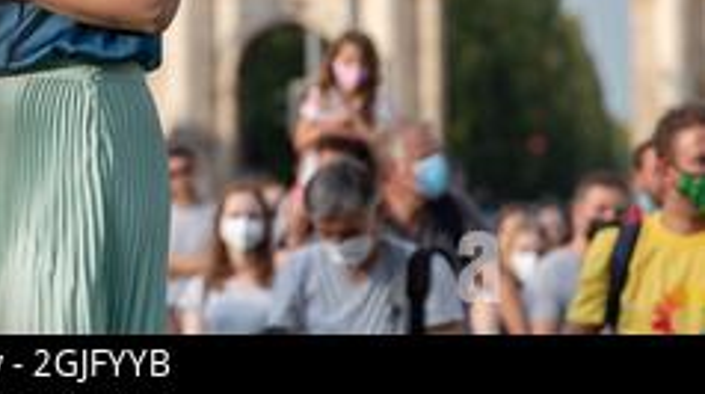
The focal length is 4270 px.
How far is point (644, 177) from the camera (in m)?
13.062
